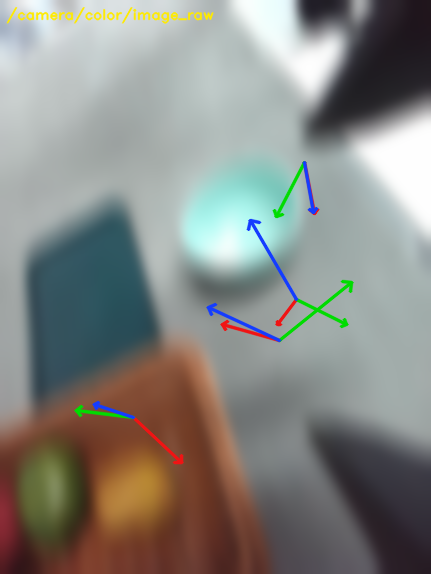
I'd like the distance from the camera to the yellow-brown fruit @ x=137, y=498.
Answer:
0.30 m.
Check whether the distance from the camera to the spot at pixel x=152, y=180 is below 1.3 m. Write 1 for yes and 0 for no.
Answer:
1
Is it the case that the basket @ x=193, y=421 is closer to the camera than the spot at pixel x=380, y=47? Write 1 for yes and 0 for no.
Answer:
0
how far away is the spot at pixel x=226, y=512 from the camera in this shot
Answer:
0.31 m.
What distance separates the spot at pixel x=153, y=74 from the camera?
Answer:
0.65 m.
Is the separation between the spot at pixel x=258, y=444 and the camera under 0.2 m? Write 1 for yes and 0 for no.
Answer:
0
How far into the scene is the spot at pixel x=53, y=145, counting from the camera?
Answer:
0.68 m.
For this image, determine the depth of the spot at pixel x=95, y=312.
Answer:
0.47 m.
